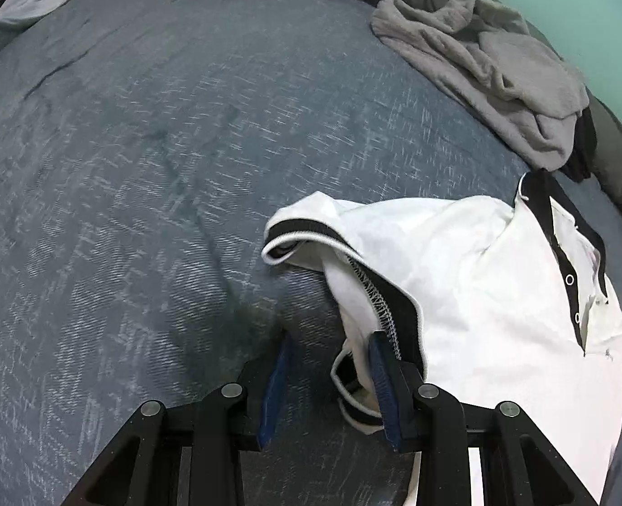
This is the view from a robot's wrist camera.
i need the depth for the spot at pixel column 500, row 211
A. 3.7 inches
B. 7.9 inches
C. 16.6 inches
B. 7.9 inches
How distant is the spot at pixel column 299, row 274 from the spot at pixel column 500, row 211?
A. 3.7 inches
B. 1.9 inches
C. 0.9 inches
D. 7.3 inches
D. 7.3 inches
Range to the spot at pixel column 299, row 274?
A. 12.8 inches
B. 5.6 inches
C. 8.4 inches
B. 5.6 inches
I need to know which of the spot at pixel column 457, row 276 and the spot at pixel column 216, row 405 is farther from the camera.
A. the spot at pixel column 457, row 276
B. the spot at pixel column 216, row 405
A. the spot at pixel column 457, row 276
